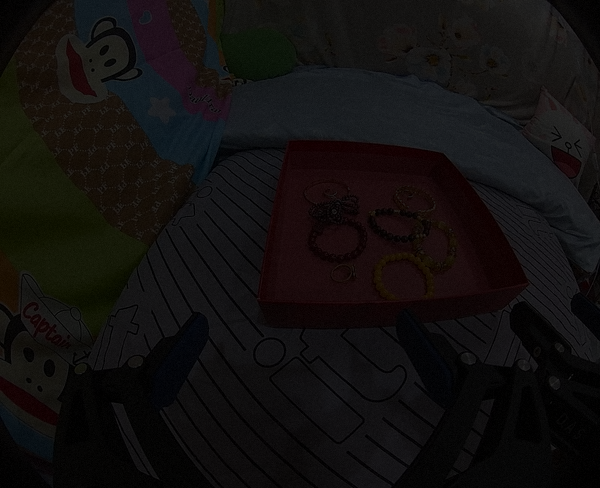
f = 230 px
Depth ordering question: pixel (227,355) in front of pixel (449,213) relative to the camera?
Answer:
yes
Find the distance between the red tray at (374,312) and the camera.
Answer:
I'd say 148 millimeters.
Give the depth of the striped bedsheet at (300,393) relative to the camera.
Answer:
Its depth is about 144 millimeters.
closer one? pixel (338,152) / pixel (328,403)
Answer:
That's pixel (328,403).
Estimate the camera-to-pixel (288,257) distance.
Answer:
Approximately 225 millimeters.
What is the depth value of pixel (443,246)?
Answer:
228 millimeters.
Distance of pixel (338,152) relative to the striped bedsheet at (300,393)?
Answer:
Close to 296 millimeters.
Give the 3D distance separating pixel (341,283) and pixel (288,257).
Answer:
Around 58 millimeters, point to point.
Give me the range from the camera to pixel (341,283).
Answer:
Estimated at 204 millimeters.
